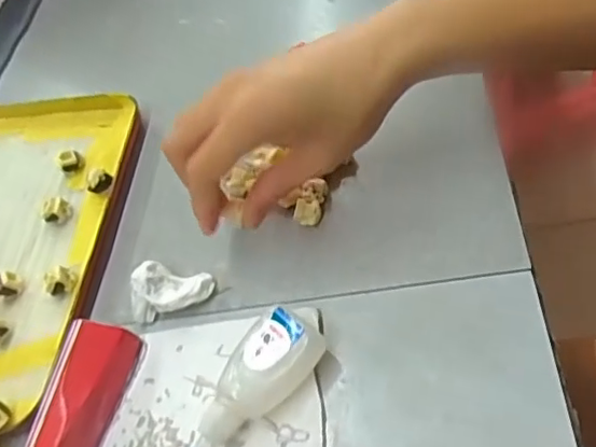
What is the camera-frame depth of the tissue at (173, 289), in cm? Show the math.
Edges: (132, 313), (215, 279)
True size parallel to the image plane ≈ 4.9 cm
Apparent size = √((215 - 132)² + (313 - 279)²) = 90 px
Focal length ≈ 610 px
Distance = focal length · true size / apparent size = 610 · 4.9 / 90 = 33.2 cm
